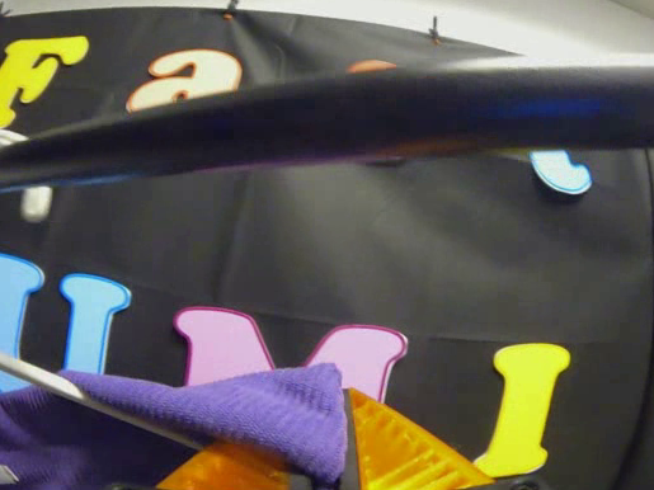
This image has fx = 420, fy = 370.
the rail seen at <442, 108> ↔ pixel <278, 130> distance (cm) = 2.6
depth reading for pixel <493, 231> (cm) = 65.5
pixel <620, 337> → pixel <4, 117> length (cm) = 133.6
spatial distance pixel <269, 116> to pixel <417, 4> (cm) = 166.5
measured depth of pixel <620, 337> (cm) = 60.5
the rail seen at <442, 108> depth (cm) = 5.5
